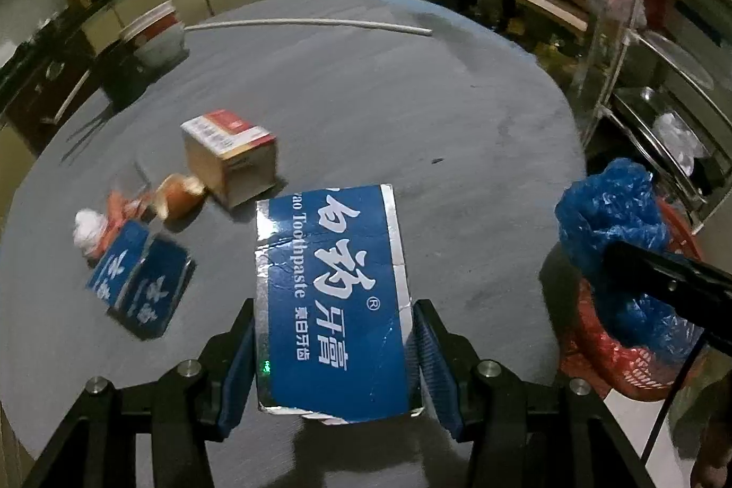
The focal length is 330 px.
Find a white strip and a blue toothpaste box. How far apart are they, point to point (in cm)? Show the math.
White strip: pixel (309, 22), depth ≈ 45.7 cm
Blue toothpaste box: pixel (333, 305), depth ≈ 10.4 cm
Gap across the image ≈ 35.6 cm
Depth gap = 45.7 - 10.4 = 35.3 cm
Straight-line distance = √(gap across the image² + depth gap²) = √(35.6² + 35.3²) = 50.1 cm
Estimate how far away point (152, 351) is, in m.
0.205
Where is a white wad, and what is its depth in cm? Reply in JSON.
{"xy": [89, 225], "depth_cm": 24.4}
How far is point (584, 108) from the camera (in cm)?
51.0
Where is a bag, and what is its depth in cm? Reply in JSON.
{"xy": [612, 225], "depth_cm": 11.0}
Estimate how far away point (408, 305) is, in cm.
10.7
